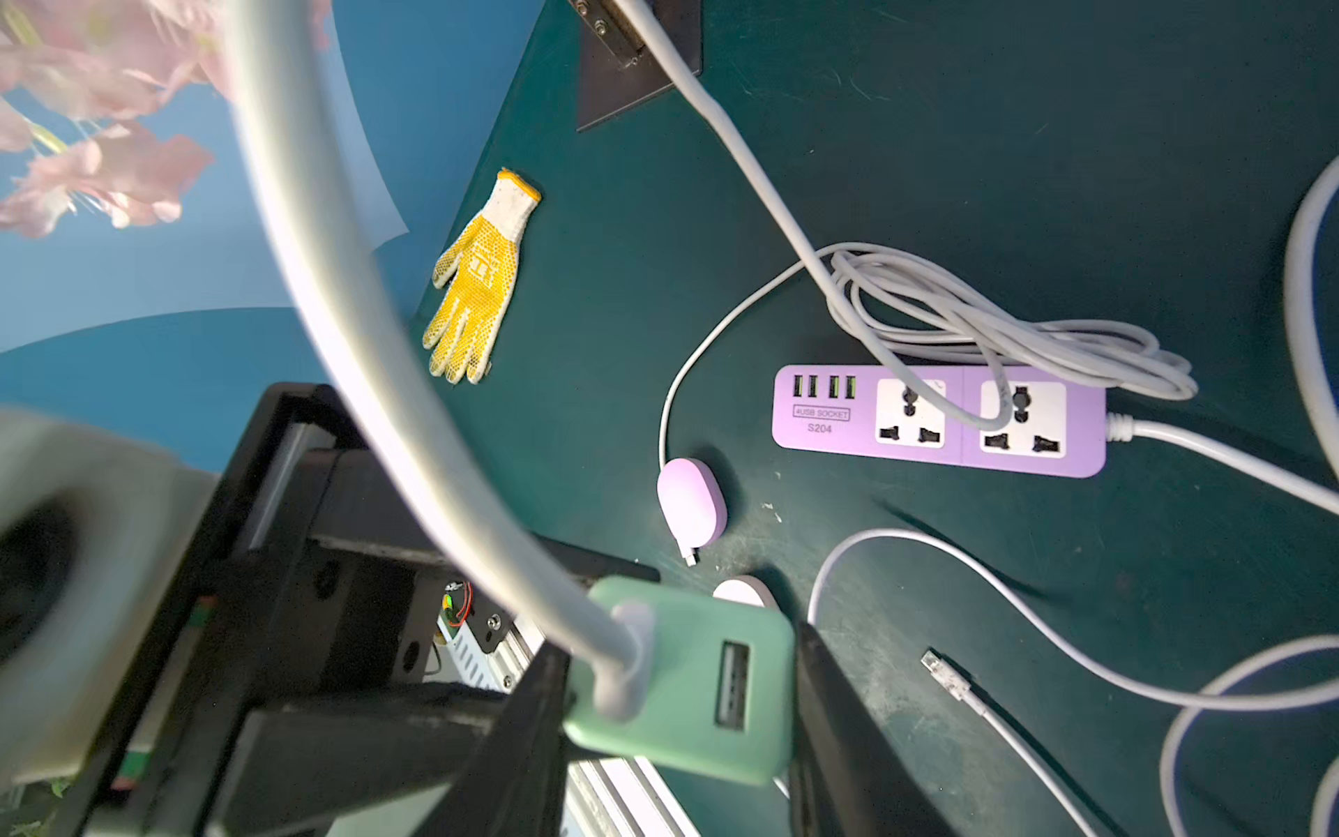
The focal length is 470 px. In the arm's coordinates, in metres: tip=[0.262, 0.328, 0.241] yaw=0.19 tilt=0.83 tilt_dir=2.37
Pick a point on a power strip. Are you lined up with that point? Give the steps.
Power strip: pixel (936, 420)
Going straight down, the gripper lands at: (672, 659)
Gap right in the image ~ 0.041 m
Gap up in the image ~ 0.065 m
Image right, in the arm's axes = (cos(yaw), sin(yaw)) = (cos(0.19), sin(0.19)) = (0.982, 0.189)
Image up, in the arm's axes = (-sin(yaw), cos(yaw)) = (-0.189, 0.982)
Move = gap right * image right + gap up * image up = 0.041 * (0.982, 0.189) + 0.065 * (-0.189, 0.982) = (0.028, 0.072) m
Target = tip + move = (0.262, 0.328) + (0.028, 0.072) = (0.290, 0.400) m
Distance to move = sqrt(0.028**2 + 0.072**2) = 0.077 m
Lined up (within 0.02 m)? 0.077 >= 0.02, so no
